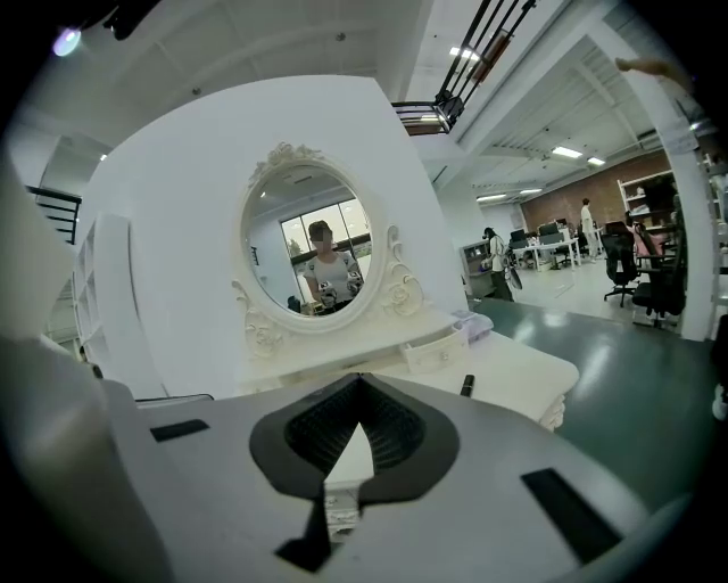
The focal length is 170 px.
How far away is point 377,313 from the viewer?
0.570m

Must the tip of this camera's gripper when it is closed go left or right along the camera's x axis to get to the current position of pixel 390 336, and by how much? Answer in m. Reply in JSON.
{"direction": "right", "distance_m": 0.090}

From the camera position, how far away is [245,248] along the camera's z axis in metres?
0.549

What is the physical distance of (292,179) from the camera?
0.565 meters

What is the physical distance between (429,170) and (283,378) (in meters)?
3.533

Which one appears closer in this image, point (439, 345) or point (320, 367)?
point (439, 345)

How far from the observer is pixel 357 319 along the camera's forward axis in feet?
1.862

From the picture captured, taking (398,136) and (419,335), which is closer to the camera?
(419,335)

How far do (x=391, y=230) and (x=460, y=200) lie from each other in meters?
4.007

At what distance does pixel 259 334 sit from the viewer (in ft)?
1.785

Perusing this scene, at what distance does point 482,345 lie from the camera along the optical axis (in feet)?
1.354

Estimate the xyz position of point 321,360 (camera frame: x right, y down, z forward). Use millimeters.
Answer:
(-116, 200, 461)

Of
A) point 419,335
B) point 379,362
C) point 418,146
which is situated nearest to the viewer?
point 419,335

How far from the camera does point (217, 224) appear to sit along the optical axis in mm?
523

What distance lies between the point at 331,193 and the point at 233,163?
447 millimetres

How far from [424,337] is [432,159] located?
2.708 m

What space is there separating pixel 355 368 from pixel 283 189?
700 mm

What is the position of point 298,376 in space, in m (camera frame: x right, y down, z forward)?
(-0.219, 0.298, 0.537)

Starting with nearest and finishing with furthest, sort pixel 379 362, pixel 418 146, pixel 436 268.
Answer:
pixel 379 362 → pixel 436 268 → pixel 418 146

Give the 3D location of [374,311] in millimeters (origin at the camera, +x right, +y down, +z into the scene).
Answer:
(42, 72, 569)

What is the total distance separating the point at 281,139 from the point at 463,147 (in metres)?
2.860

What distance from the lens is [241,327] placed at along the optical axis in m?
0.555

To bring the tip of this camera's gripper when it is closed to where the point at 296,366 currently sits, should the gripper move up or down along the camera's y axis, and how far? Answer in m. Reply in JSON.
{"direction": "down", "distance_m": 0.169}

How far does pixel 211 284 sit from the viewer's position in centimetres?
53.7

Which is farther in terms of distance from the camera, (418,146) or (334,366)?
(418,146)

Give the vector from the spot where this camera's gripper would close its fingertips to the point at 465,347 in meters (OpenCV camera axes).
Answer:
(0.278, 0.099, 0.292)

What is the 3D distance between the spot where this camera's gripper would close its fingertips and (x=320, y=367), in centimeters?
51.6
